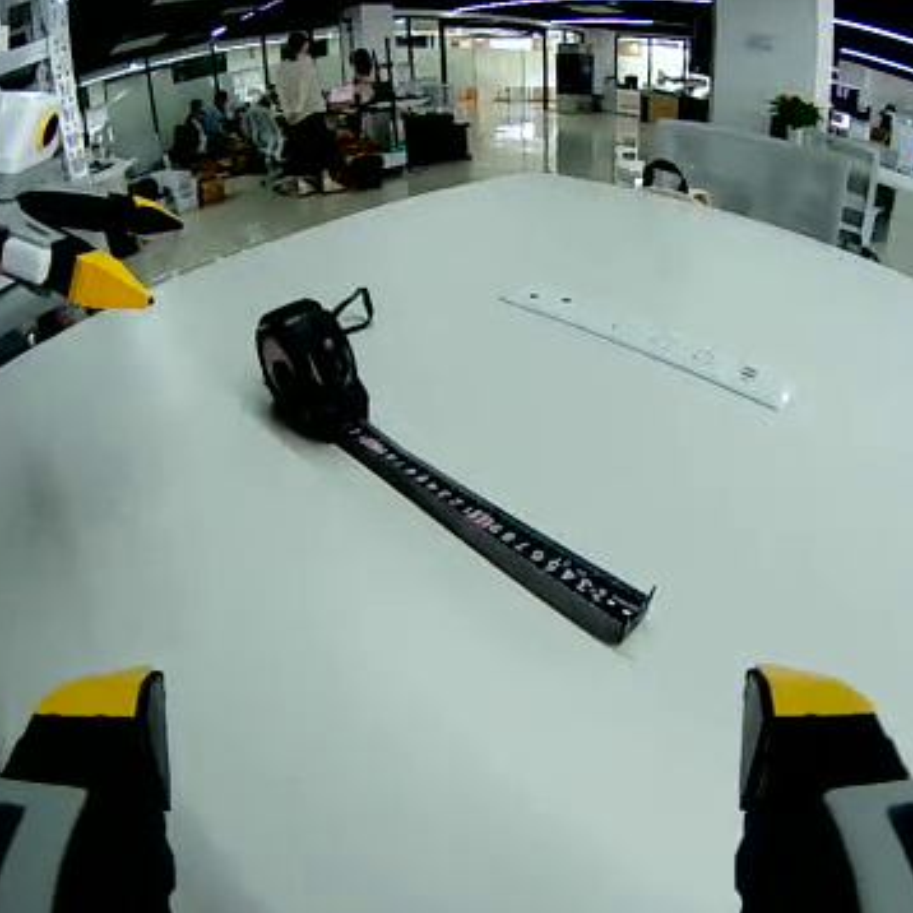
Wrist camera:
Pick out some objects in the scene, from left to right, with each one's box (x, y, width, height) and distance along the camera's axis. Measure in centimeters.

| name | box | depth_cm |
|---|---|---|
| black tape measure | [258, 288, 395, 357] | 34.0 |
| white ruler | [500, 288, 293, 123] | 40.8 |
| green potted plant | [770, 92, 51, 46] | 244.5 |
| gray office chair | [801, 130, 79, 117] | 204.6 |

